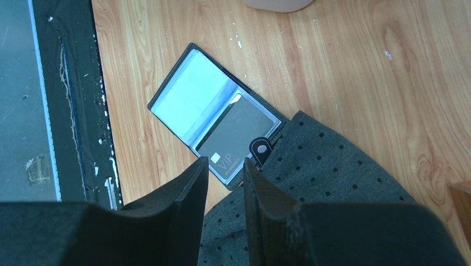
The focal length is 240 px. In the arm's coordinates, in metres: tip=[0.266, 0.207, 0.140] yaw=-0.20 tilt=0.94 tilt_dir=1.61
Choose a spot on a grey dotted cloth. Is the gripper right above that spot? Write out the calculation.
Grey dotted cloth: at (316, 166)
Spot straight below the gripper: (255, 154)
Gap right in the image ≈ 0.056 m
Gap up in the image ≈ -0.011 m
Image right, in the arm's axes = (cos(yaw), sin(yaw)) = (cos(-0.20), sin(-0.20)) = (0.980, -0.199)
Image up, in the arm's axes = (-sin(yaw), cos(yaw)) = (0.199, 0.980)
Move = gap right * image right + gap up * image up = 0.056 * (0.980, -0.199) + (-0.011) * (0.199, 0.980) = (0.053, -0.022) m
Target = tip + move = (0.266, 0.207) + (0.053, -0.022) = (0.319, 0.185) m
Distance to move = sqrt(0.053^2 + (-0.022)^2) = 0.057 m
Lined up (within 0.02 m)? 0.057 >= 0.02, so no
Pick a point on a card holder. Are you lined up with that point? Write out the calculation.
Card holder: at (206, 106)
Spot straight below the gripper: (255, 154)
Gap right in the image ≈ -0.065 m
Gap up in the image ≈ 0.053 m
Image right, in the arm's axes = (cos(yaw), sin(yaw)) = (cos(-0.20), sin(-0.20)) = (0.980, -0.199)
Image up, in the arm's axes = (-sin(yaw), cos(yaw)) = (0.199, 0.980)
Move = gap right * image right + gap up * image up = -0.065 * (0.980, -0.199) + 0.053 * (0.199, 0.980) = (-0.053, 0.065) m
Target = tip + move = (0.266, 0.207) + (-0.053, 0.065) = (0.213, 0.272) m
Distance to move = sqrt((-0.053)^2 + 0.065^2) = 0.084 m
Lined up (within 0.02 m)? 0.084 >= 0.02, so no
